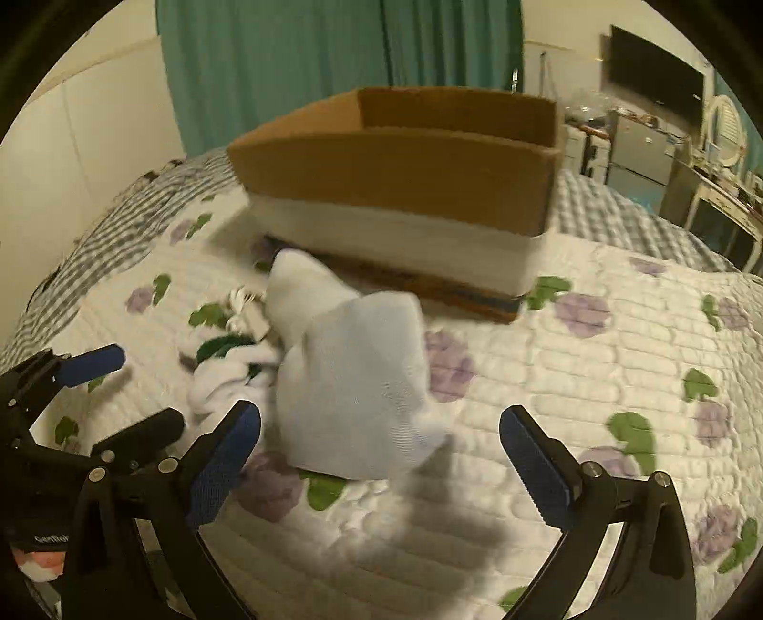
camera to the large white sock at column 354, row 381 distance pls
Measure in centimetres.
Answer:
10 cm
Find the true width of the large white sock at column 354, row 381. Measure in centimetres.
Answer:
6 cm
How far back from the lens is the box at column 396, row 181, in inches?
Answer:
5 in
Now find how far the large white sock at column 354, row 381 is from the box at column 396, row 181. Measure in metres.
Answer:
0.09 m
